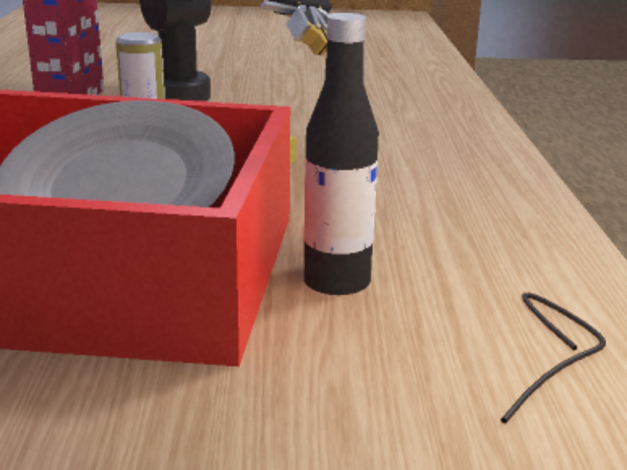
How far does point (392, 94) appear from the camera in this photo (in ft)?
4.144

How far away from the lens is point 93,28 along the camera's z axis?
118.4 centimetres

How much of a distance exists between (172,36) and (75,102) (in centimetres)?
38.3

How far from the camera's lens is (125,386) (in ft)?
1.919

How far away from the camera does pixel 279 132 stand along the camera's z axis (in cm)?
72.7

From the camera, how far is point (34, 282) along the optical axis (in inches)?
23.46

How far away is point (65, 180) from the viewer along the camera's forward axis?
0.699m

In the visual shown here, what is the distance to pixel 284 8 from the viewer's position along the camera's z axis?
3.136 feet

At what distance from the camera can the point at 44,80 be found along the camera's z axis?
3.764 feet

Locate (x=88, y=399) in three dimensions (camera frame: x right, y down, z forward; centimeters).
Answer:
(-15.3, 11.2, 57.2)

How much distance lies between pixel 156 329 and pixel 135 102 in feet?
0.812

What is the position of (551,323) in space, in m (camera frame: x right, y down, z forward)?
(0.193, 0.072, 0.659)

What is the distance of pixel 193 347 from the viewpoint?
0.605 m

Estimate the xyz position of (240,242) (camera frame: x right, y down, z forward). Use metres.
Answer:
(-0.051, 0.005, 0.577)
